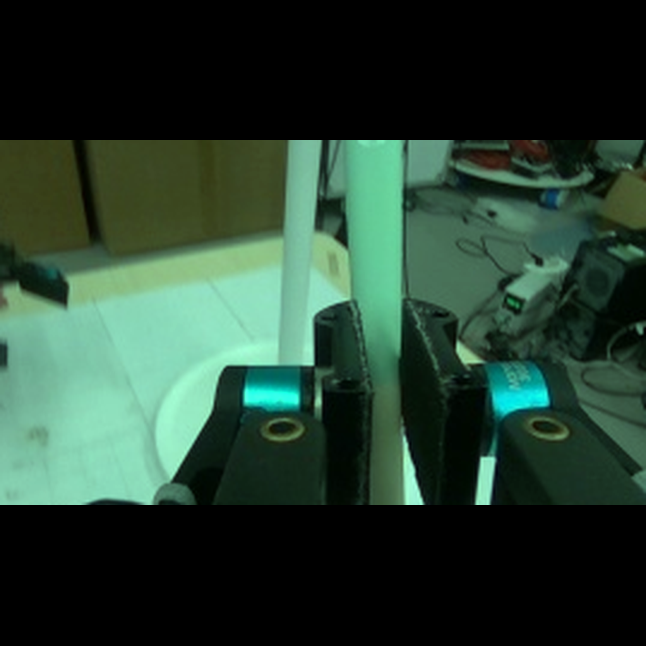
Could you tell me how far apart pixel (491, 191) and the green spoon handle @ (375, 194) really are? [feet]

9.8

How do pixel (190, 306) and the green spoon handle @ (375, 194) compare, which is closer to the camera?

green spoon handle @ (375, 194)

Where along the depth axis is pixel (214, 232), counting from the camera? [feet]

7.0

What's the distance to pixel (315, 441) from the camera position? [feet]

0.2

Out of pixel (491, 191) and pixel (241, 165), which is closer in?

pixel (241, 165)

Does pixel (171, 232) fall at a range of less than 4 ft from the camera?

No.

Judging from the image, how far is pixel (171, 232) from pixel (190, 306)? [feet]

5.1

